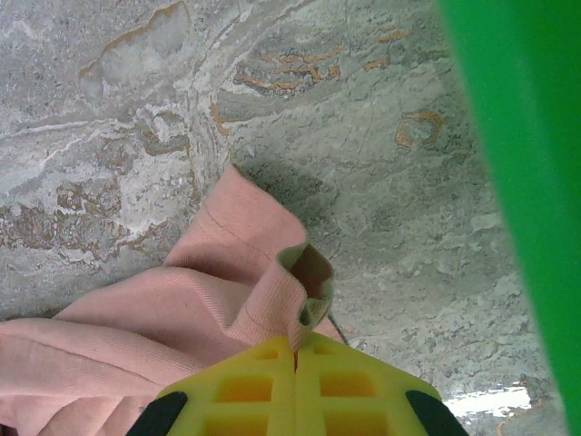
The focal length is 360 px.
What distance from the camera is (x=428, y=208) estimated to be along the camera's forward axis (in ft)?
0.377

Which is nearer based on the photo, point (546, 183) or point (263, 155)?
point (546, 183)

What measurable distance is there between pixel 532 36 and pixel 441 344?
0.098 m

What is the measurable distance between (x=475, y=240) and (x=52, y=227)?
0.699ft

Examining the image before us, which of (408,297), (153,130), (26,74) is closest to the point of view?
(408,297)

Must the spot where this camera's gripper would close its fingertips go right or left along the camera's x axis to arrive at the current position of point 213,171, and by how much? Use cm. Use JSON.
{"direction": "left", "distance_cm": 3.3}

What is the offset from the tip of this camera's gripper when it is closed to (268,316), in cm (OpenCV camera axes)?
(-0.7, -1.1, -0.6)

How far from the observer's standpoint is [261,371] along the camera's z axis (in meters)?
0.072

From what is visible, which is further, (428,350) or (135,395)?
(135,395)

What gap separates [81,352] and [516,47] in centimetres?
21.8

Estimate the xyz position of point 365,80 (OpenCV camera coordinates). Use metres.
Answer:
(0.024, -0.044, 0.114)

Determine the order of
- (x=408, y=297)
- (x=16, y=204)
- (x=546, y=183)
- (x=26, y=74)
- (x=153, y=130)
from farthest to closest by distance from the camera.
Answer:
(x=16, y=204) → (x=26, y=74) → (x=153, y=130) → (x=408, y=297) → (x=546, y=183)

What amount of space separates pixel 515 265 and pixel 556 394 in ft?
0.146

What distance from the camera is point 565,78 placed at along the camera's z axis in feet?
0.301

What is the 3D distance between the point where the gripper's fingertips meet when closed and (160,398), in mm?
39

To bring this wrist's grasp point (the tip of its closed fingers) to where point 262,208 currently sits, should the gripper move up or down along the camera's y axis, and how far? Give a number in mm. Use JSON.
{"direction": "up", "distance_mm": 39}

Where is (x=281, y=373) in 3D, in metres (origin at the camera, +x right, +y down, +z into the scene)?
(-0.002, 0.031, 0.070)

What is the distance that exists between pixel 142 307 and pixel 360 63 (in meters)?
0.137

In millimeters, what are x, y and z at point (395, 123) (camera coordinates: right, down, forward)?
(33, -30, 113)

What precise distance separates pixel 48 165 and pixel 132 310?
0.307 feet

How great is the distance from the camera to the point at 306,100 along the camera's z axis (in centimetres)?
12.3

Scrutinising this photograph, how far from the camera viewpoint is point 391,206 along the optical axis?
0.392 feet

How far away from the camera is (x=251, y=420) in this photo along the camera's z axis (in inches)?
2.32

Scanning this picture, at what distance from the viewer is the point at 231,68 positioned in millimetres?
132

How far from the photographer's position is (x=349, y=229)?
12.8 cm

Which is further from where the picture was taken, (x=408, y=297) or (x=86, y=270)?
(x=86, y=270)

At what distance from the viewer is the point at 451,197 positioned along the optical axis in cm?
11.1
